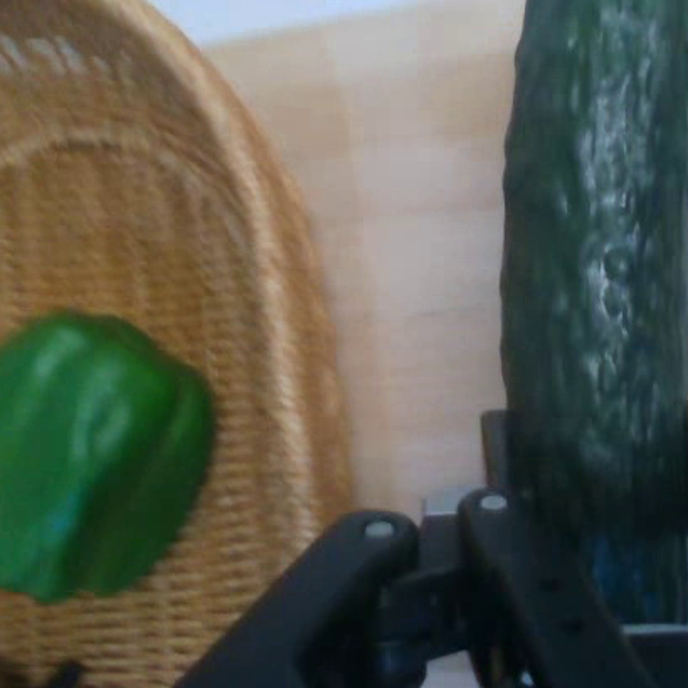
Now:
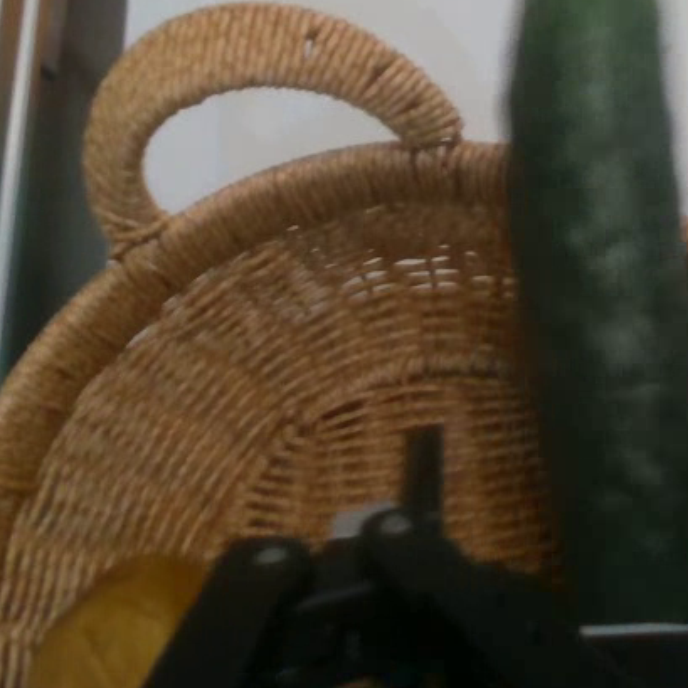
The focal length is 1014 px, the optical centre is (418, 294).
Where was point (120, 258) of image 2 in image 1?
out of view
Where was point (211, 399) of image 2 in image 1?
out of view
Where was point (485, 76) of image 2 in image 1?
out of view
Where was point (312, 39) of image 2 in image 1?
out of view
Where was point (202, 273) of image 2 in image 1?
out of view
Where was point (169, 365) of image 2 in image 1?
out of view
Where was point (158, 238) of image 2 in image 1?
out of view
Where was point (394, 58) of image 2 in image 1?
out of view
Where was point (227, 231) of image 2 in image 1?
out of view
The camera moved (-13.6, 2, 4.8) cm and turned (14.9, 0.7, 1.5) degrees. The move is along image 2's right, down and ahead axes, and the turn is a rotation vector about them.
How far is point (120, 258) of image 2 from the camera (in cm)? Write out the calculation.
Same point in image 1: out of view, so can't triangulate
Estimated depth ≈ 29.5 cm
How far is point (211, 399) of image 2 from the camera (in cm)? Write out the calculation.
Same point in image 1: out of view, so can't triangulate
Estimated depth ≈ 33.4 cm
